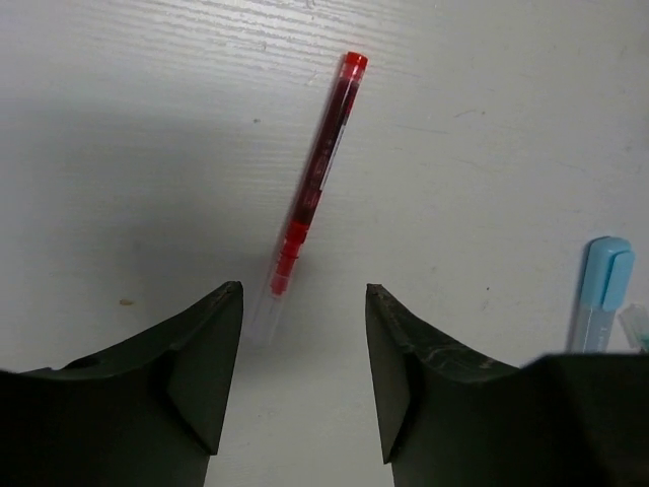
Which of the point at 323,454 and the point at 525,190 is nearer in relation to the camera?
the point at 525,190

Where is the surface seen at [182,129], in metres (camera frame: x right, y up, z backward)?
(-0.055, 0.048, -0.161)

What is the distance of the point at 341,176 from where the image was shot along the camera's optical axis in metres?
0.186

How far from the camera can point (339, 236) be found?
19.8cm

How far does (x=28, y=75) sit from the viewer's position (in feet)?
0.462

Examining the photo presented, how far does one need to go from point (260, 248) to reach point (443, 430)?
0.470ft

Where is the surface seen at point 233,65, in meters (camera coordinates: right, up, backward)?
(-0.033, 0.072, -0.157)

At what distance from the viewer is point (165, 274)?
18.1 centimetres

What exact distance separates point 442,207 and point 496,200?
0.108 feet

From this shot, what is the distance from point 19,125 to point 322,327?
0.160 m

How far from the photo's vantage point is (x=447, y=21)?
17.2cm

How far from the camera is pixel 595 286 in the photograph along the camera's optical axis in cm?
24.6

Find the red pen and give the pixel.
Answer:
(315, 183)

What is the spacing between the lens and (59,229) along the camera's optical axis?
0.163 metres

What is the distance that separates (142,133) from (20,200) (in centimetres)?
5.4

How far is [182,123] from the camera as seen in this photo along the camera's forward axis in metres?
0.160

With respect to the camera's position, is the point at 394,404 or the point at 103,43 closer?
the point at 394,404

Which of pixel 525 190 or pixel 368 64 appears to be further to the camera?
pixel 525 190
